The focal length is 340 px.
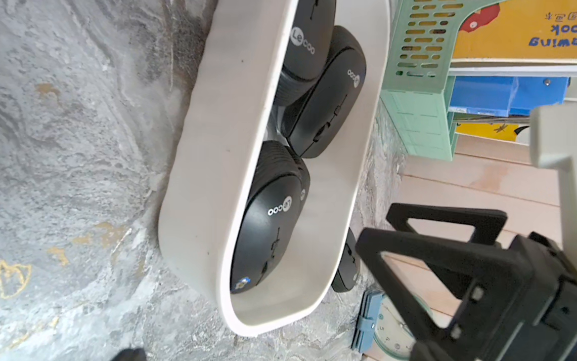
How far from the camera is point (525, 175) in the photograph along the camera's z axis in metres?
0.687

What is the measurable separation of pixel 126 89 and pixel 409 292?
177 mm

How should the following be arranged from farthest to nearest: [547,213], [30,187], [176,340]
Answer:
[547,213] → [176,340] → [30,187]

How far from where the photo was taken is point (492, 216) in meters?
0.238

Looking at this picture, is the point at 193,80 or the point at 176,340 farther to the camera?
the point at 176,340

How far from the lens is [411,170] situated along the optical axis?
78.4cm

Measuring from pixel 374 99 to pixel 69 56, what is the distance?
0.734 feet

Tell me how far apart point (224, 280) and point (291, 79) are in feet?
0.347

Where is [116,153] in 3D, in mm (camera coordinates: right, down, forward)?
(-87, -13, 168)

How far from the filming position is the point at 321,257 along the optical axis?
0.945 feet

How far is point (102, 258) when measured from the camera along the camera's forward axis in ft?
0.571

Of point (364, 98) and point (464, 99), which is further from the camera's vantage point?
point (464, 99)

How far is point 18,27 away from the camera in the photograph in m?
0.123

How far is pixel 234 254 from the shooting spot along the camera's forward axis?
19.9 centimetres

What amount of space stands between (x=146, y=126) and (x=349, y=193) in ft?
0.562

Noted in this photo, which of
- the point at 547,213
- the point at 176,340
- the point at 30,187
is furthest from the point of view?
the point at 547,213

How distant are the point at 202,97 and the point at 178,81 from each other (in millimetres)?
18

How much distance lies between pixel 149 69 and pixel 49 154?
0.062 m

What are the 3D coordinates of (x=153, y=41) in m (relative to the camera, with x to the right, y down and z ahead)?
(-0.071, -0.068, 0.173)

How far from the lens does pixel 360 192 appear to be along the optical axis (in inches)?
20.18

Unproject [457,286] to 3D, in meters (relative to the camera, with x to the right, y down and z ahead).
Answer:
(0.092, 0.054, 0.191)

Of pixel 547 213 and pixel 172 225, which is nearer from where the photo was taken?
pixel 172 225

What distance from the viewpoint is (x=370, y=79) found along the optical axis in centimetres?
28.9
